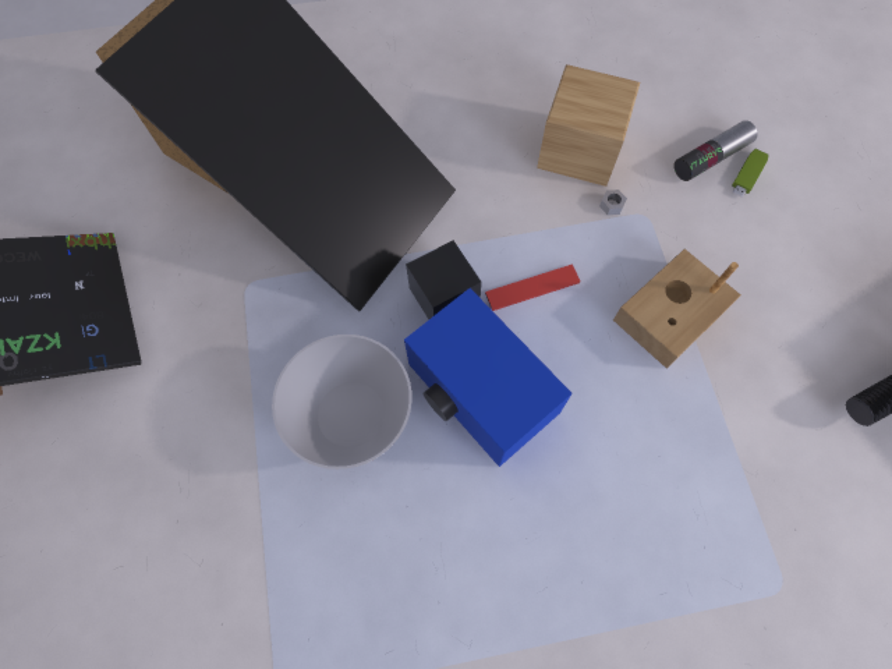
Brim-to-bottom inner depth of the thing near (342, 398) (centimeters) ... 3.5
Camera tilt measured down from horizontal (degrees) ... 68
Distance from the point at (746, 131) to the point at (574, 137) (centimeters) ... 14.0
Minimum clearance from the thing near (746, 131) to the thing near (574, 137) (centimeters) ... 4.3
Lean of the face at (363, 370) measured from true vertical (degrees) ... 34
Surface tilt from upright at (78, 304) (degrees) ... 64
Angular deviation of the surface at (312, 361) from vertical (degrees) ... 24
